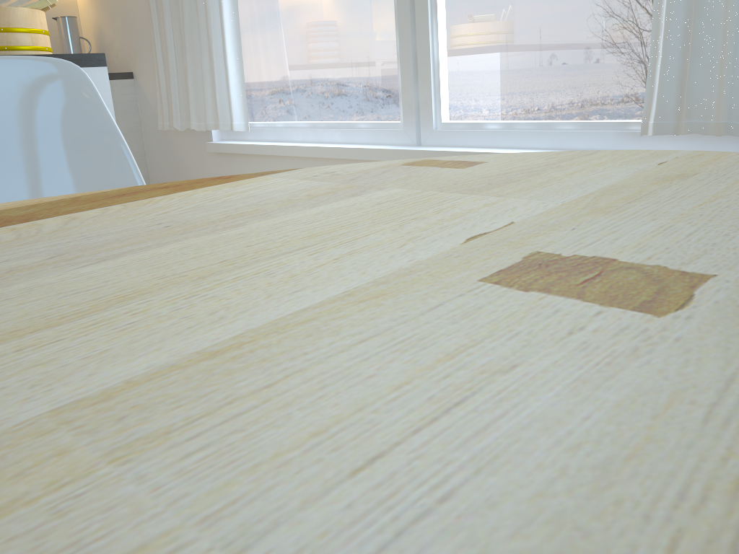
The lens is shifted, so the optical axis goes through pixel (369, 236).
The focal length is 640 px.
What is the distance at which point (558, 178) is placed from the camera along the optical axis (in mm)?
584

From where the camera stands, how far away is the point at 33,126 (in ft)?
3.50

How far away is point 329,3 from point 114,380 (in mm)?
2757

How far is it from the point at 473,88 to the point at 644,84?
63 centimetres

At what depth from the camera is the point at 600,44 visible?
203cm

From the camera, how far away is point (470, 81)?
93.8 inches

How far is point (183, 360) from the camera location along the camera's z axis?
0.81 ft

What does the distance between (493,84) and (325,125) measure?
90cm

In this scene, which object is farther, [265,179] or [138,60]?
[138,60]

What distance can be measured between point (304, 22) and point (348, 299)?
9.19 feet

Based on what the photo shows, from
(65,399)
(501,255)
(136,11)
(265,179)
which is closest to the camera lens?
(65,399)

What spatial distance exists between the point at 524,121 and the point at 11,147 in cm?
169

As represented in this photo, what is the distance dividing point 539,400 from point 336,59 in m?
2.76

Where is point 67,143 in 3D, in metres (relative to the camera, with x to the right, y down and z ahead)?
(-0.51, -0.16, 1.08)

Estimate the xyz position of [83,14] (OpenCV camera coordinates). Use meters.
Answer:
(-1.84, -1.43, 4.11)

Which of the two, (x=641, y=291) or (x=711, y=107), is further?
(x=711, y=107)

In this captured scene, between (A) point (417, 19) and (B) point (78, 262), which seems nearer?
(B) point (78, 262)

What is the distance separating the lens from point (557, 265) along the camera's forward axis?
332mm

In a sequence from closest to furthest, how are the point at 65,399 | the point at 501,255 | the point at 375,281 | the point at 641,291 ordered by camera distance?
the point at 65,399, the point at 641,291, the point at 375,281, the point at 501,255

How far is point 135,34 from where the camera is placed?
374 cm

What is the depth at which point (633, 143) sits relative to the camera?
200 cm

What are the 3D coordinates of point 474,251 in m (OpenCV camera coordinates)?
(0.06, 0.01, 0.37)

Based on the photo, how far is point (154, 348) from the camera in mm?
261
